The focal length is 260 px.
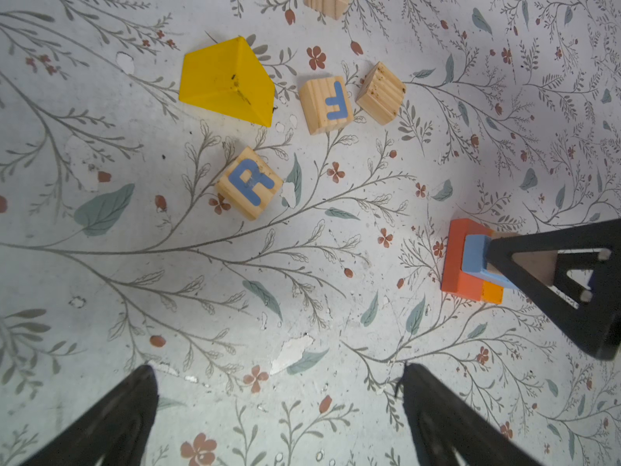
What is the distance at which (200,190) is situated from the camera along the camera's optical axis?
151 millimetres

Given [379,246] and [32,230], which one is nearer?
[32,230]

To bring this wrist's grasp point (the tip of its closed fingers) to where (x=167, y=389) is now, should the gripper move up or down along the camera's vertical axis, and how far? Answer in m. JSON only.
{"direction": "down", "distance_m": 0.031}

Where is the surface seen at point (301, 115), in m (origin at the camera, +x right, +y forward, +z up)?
(-0.008, 0.186, 0.078)

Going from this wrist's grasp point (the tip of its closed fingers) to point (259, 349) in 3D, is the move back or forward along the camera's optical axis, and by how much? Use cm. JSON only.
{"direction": "forward", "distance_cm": 6.9}

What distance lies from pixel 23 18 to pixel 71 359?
0.16 meters

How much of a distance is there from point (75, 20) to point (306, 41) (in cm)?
14.0

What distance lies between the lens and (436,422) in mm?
82

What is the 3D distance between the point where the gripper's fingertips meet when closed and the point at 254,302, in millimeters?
74

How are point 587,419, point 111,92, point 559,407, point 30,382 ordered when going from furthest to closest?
point 587,419 > point 559,407 > point 111,92 > point 30,382

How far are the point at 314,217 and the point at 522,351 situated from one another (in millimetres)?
258

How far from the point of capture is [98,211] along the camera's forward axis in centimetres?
12.7

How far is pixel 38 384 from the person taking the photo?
0.11 metres

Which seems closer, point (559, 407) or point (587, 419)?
point (559, 407)

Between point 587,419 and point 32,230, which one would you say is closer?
point 32,230

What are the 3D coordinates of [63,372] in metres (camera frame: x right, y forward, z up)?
(-0.121, 0.117, -0.064)

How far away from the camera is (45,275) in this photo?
11.5 cm

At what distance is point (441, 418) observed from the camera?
78 millimetres

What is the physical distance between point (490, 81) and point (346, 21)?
6.79 inches

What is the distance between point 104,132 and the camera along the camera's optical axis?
13.0cm

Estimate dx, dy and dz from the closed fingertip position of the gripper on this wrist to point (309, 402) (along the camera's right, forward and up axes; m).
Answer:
(0.009, 0.083, -0.055)

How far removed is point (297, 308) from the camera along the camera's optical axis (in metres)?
0.18

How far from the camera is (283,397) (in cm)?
16.8

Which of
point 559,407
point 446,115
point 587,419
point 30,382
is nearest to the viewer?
point 30,382

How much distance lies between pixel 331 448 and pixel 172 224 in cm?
17.4

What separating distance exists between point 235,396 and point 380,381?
110 millimetres

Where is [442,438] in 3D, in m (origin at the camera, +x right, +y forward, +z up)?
(0.039, 0.085, -0.058)
